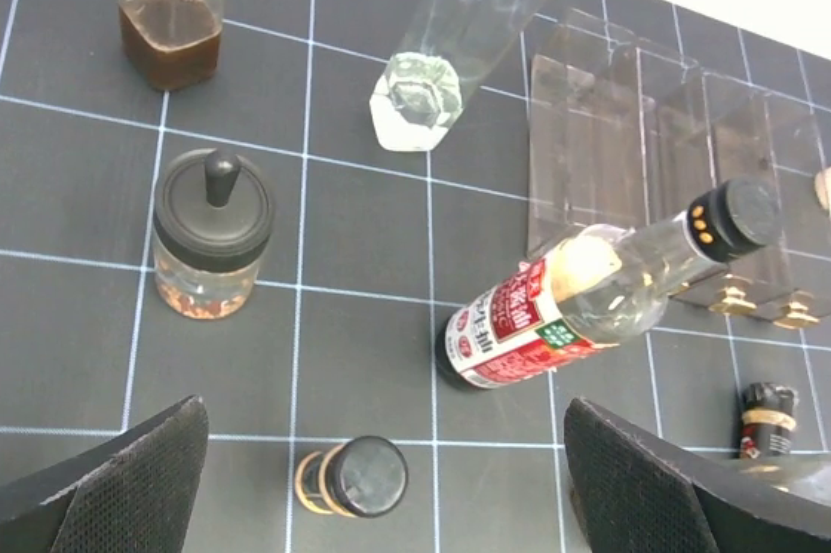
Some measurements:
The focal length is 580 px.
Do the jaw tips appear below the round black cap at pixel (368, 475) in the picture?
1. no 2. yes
1.
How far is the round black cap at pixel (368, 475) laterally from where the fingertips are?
1.1 cm left
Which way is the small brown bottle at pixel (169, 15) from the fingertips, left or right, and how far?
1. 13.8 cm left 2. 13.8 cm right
1.
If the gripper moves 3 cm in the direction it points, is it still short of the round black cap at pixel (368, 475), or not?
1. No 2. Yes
2.
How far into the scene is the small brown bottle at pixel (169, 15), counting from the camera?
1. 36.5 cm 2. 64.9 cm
1.
